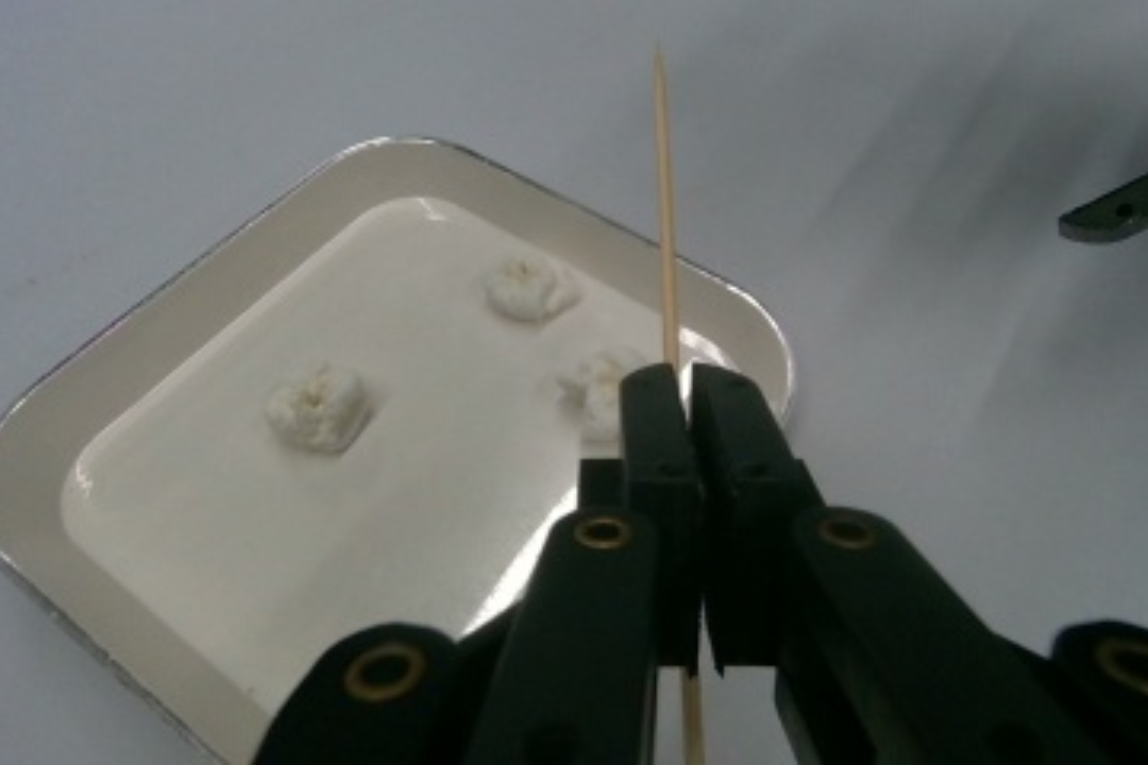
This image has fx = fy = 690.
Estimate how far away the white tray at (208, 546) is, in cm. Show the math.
Actual size ≈ 15.3 cm
Opposite edges: (80, 637), (619, 228)
Size in pixels = sqrt((619 - 80)^2 + (637 - 228)^2) = 677 px
Distance from the camera = focal length * actual size / size in pixels = 690 * 15.3 / 677 = 15.6 cm
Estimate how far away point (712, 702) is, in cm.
14.8
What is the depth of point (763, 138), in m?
0.244
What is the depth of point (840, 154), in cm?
24.1
